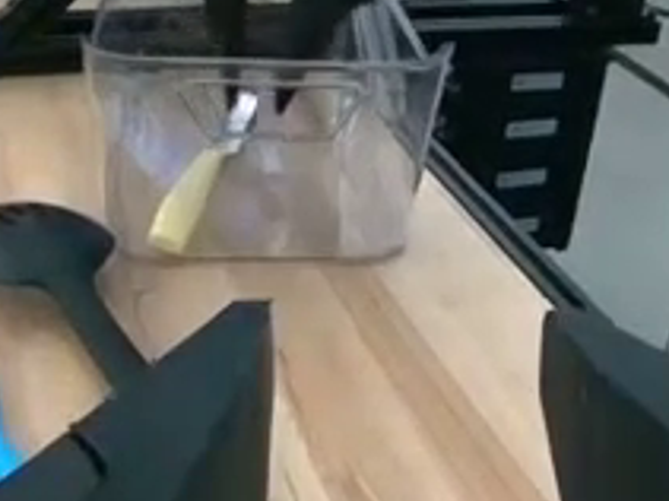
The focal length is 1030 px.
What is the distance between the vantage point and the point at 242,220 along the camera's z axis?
0.476 m

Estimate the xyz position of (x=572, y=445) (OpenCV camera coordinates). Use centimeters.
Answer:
(2.2, 1.8, 9.8)

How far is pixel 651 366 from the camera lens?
9.1 cm

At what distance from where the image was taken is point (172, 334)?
1.448 feet

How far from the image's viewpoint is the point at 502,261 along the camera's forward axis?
514mm

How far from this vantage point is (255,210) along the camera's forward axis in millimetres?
473

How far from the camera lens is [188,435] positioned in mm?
76

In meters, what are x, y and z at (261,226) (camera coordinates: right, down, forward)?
(-0.034, -0.012, 0.479)

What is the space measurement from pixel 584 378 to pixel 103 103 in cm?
37.0

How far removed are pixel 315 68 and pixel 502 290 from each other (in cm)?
14.1

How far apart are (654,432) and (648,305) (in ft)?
6.458

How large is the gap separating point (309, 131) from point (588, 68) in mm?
416

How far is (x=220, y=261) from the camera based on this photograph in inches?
19.39

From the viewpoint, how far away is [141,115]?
0.437m

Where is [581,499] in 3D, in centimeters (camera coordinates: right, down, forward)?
(2.3, 2.3, 9.6)

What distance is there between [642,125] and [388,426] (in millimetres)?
2469

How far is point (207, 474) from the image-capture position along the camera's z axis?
0.074 meters
